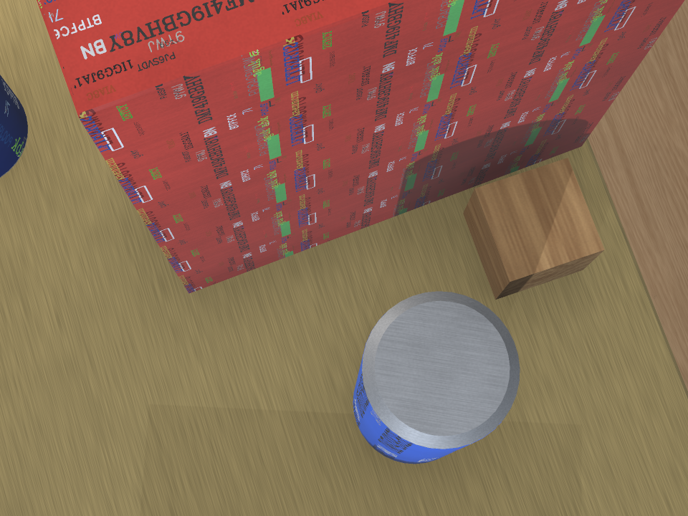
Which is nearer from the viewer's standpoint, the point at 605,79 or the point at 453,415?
the point at 453,415

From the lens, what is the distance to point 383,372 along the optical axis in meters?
0.387

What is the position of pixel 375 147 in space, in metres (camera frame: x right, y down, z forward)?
(0.011, -0.039, 0.415)

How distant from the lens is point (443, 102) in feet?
1.298

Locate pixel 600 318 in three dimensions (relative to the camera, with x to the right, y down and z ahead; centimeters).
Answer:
(11.6, 2.7, 52.8)

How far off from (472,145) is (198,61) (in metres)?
0.193

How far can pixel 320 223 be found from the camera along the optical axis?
493mm

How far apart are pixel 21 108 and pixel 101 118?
251 millimetres

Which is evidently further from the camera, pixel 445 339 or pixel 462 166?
pixel 462 166

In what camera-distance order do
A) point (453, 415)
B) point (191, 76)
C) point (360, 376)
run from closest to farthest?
point (191, 76) < point (453, 415) < point (360, 376)

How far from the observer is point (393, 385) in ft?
1.266

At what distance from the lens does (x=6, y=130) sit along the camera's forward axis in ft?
1.663

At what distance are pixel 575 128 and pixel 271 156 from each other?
0.177 meters

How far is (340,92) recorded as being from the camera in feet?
1.134

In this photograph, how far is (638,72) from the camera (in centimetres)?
144.6

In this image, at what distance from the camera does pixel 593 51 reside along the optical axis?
40.5 cm

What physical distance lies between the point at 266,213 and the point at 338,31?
153 millimetres
